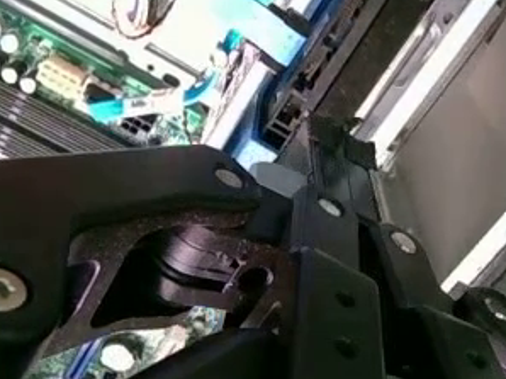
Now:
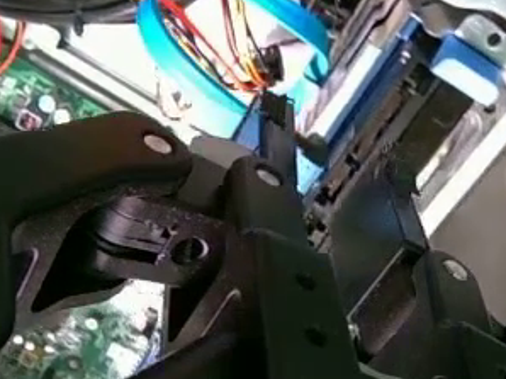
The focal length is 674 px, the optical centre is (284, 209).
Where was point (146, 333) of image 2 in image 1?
hidden
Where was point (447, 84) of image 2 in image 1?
out of view
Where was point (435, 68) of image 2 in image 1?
out of view
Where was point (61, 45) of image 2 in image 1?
out of view
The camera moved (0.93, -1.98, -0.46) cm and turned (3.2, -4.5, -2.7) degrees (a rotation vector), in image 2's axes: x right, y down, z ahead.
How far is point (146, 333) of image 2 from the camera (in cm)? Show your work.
Match in image 1: hidden, so can't triangulate
Estimated depth ≈ 38.4 cm
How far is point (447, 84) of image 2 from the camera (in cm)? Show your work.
Match in image 1: out of view, so can't triangulate
Estimated depth ≈ 16.8 cm
